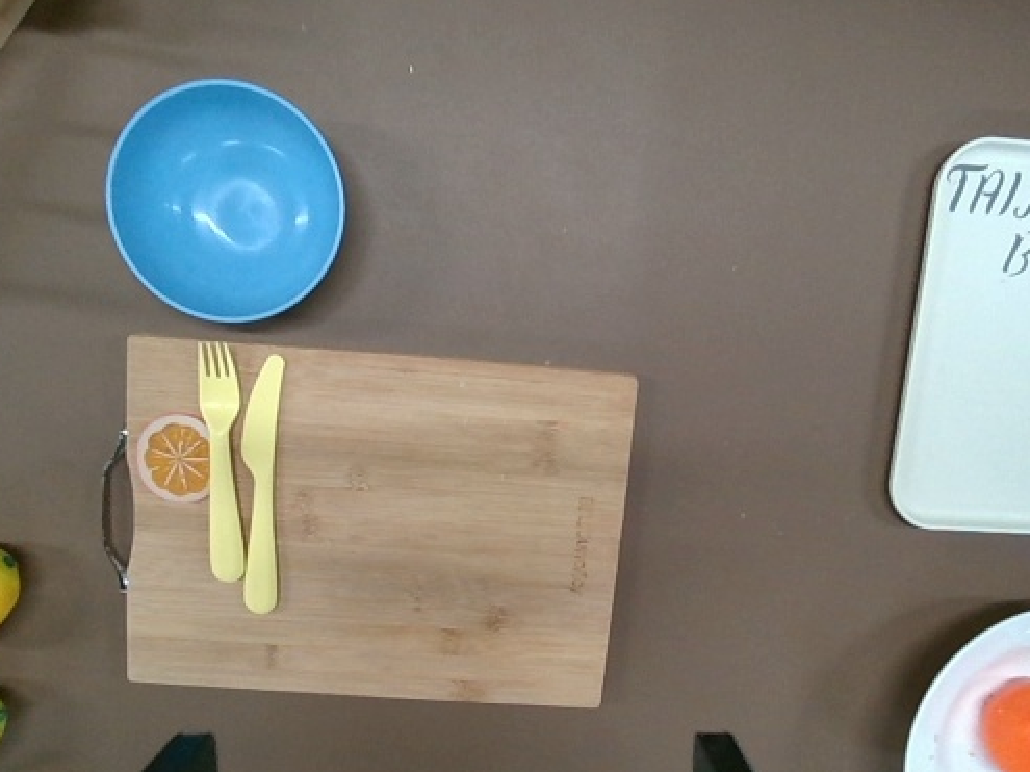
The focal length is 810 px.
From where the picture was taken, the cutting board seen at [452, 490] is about 541 mm away.
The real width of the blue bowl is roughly 134 mm.
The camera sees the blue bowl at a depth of 496 mm.
